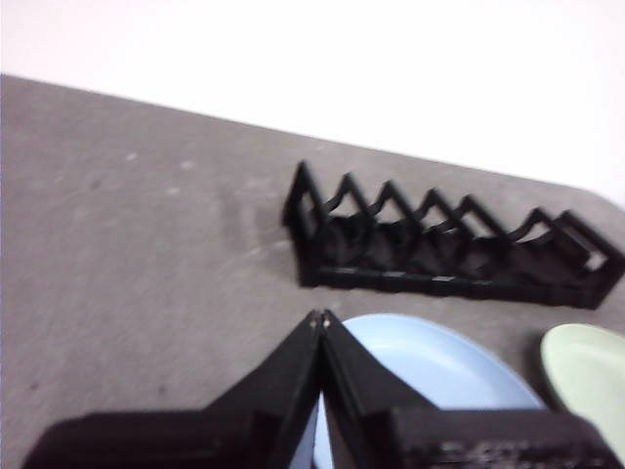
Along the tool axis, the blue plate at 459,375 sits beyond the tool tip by 20.0cm.
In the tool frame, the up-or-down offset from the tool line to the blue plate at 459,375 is 16.8cm down.
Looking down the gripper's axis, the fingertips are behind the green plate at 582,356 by 27.7cm.
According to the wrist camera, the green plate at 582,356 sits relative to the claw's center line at 20.4cm down.
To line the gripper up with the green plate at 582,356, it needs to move 26.7cm to the right.
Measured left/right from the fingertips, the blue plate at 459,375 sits 11.5cm to the right.
